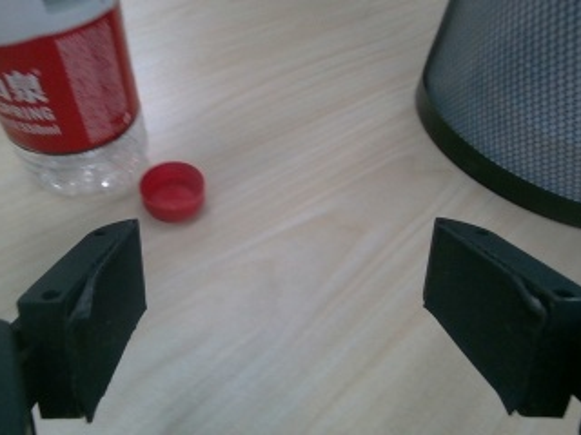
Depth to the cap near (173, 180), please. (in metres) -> 0.211 m.
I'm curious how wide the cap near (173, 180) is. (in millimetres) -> 32 mm.
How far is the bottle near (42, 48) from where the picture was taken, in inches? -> 5.4 in.
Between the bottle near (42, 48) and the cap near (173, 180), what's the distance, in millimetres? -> 89 mm.
